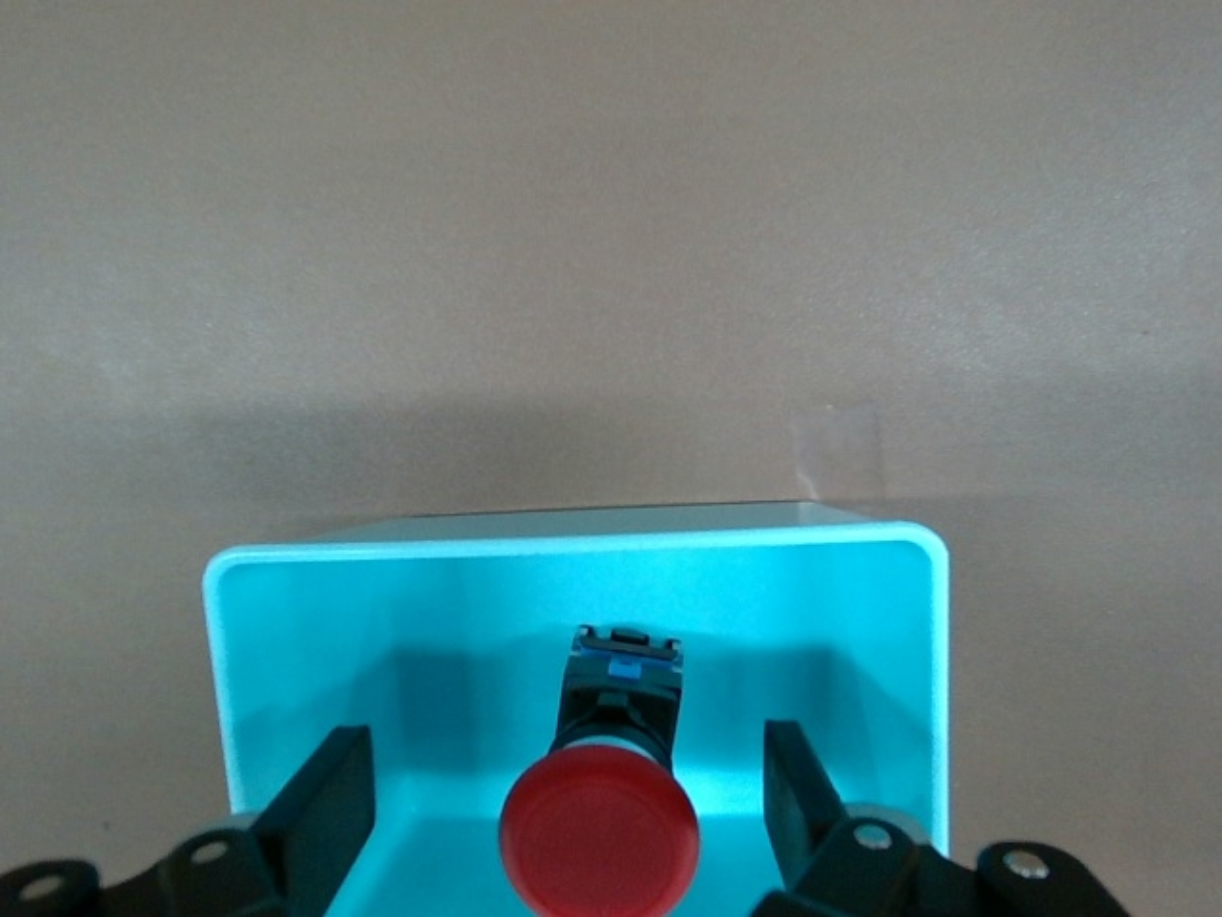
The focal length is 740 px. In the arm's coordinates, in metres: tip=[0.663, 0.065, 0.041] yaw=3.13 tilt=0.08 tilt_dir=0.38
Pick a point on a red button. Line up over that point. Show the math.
Red button: at (600, 835)
Where the gripper would land: (570, 746)
Offset right in the image ~ 0.009 m
Offset up in the image ~ -0.004 m
Image right, in the arm's axes = (cos(yaw), sin(yaw)) = (cos(3.13), sin(3.13)) = (-1.000, 0.012)
Image up, in the arm's axes = (-sin(yaw), cos(yaw)) = (-0.012, -1.000)
Move = offset right * image right + offset up * image up = 0.009 * (-1.000, 0.012) + (-0.004) * (-0.012, -1.000) = (-0.009, 0.004) m
Target = tip + move = (0.663, 0.065) + (-0.009, 0.004) = (0.654, 0.069) m
Distance to move = sqrt((-0.009)**2 + 0.004**2) = 0.010 m
Lined up before the move (within 0.02 m)? 0.010 < 0.02, so yes
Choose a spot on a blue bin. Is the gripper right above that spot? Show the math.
Blue bin: at (417, 629)
Where the gripper would land: (570, 746)
Offset right in the image ~ -0.053 m
Offset up in the image ~ 0.008 m
Image right, in the arm's axes = (cos(yaw), sin(yaw)) = (cos(3.13), sin(3.13)) = (-1.000, 0.012)
Image up, in the arm's axes = (-sin(yaw), cos(yaw)) = (-0.012, -1.000)
Move = offset right * image right + offset up * image up = -0.053 * (-1.000, 0.012) + 0.008 * (-0.012, -1.000) = (0.053, -0.009) m
Target = tip + move = (0.663, 0.065) + (0.053, -0.009) = (0.716, 0.056) m
Distance to move = sqrt(0.053**2 + (-0.009)**2) = 0.054 m
Lined up (within 0.02 m)? 0.054 >= 0.02, so no
